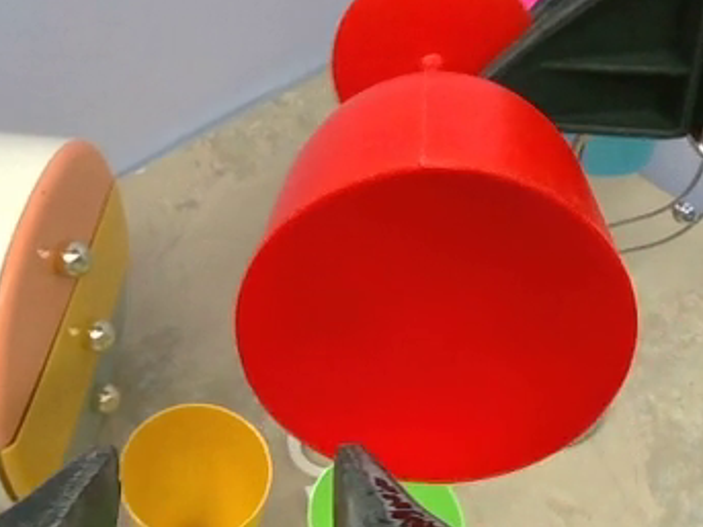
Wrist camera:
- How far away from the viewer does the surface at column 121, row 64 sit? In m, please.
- 0.740 meters
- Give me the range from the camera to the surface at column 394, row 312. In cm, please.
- 16.8 centimeters
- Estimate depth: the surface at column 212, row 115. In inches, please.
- 34.5 inches
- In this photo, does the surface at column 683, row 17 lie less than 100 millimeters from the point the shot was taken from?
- nope
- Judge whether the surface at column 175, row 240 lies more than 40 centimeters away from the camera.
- yep
